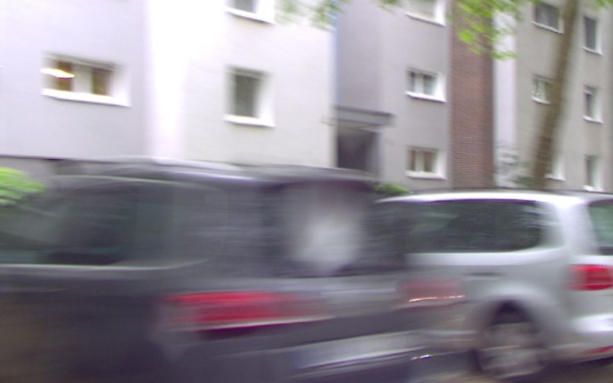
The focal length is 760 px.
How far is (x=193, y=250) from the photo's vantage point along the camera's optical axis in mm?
3473

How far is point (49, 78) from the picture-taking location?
2118 cm

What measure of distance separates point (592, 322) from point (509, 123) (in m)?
22.2

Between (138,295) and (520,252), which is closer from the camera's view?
(138,295)

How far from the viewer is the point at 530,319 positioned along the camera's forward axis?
636 cm

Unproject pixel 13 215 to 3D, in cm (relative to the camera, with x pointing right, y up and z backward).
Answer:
(-210, -16, -537)

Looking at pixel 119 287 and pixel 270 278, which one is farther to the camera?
pixel 119 287

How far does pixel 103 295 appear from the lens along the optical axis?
3997mm

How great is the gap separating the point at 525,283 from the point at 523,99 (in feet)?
72.9

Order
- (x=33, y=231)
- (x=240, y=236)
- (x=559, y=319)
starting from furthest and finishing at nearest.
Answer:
(x=559, y=319)
(x=33, y=231)
(x=240, y=236)

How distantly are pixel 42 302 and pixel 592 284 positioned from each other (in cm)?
416

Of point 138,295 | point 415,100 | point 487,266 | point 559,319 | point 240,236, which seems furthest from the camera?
point 415,100

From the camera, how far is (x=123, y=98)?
1931cm

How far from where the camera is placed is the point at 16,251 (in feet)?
18.3

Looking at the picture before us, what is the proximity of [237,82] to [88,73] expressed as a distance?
489cm

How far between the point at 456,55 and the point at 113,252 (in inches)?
1006

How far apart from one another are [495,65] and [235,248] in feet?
84.1

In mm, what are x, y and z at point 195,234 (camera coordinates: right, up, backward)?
(-521, -193, -3514)

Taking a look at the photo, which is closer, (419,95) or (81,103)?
(81,103)

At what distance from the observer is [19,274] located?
477cm

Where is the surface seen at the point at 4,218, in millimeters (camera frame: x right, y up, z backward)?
(-2181, -185, -5414)

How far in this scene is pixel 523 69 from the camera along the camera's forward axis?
27.5 meters

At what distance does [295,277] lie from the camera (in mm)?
3465
